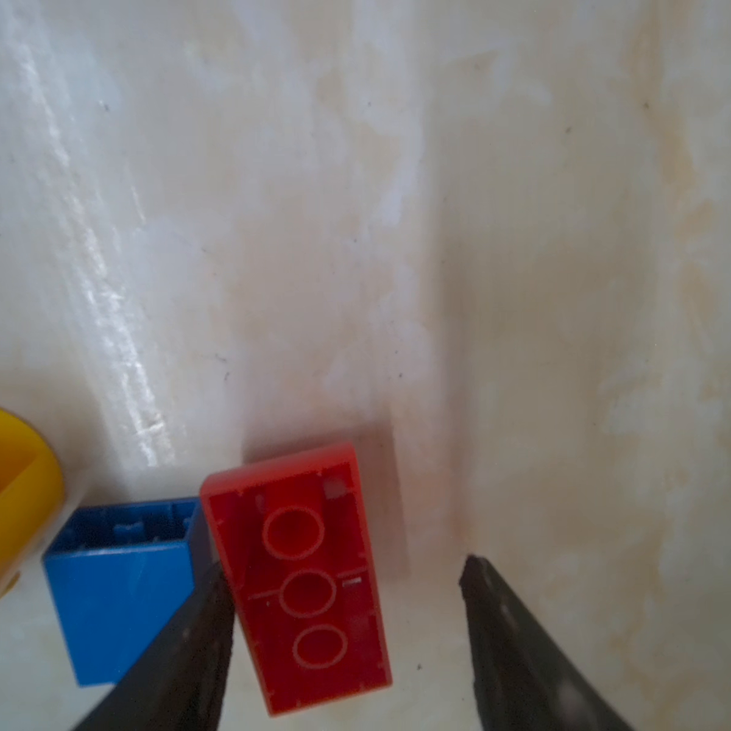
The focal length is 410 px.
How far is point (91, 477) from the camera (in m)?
0.102
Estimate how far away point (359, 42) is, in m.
0.082
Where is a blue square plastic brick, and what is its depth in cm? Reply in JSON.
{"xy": [125, 561], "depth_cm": 9.2}
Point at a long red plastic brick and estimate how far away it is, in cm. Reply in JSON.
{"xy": [284, 508], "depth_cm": 8.2}
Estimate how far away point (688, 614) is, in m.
0.145
